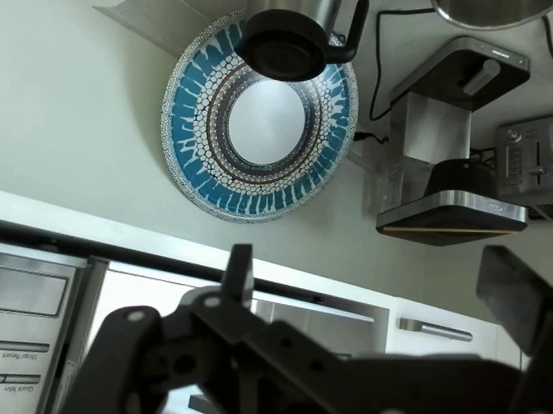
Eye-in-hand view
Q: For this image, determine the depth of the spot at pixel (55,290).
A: 30.8 centimetres
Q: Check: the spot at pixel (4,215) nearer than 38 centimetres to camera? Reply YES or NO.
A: YES
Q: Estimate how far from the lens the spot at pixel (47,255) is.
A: 30.7 centimetres
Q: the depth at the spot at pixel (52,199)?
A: 64.1 centimetres
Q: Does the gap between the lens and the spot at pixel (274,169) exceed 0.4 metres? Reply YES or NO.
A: YES
